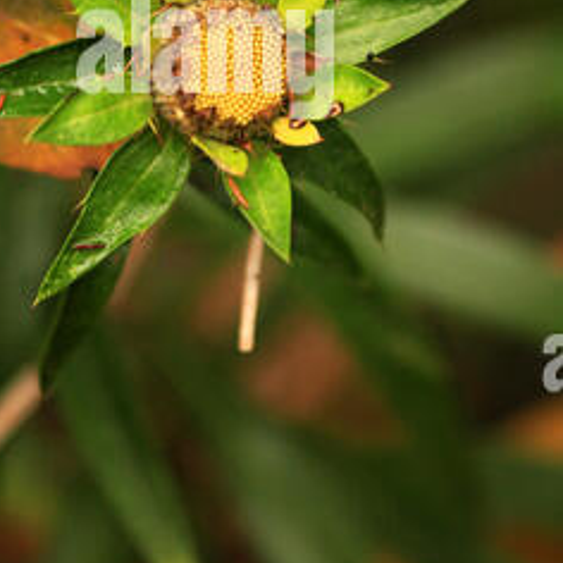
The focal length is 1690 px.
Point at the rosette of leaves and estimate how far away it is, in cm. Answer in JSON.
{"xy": [194, 110], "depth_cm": 29.1}
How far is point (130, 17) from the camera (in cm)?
29.4
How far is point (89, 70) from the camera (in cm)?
29.2
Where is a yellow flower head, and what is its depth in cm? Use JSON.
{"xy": [227, 70], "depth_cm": 28.6}
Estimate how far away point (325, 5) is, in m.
0.30
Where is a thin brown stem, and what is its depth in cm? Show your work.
Location: (251, 292)
Opposite edges: (244, 351), (256, 232)
Size in pixels = sqrt((256 - 244)**2 + (351 - 232)**2) = 120 px
True size ~ 2.2 cm
Distance from the camera = focal length * true size / size in pixels = 1690 * 2.2 / 120 = 31.0 cm
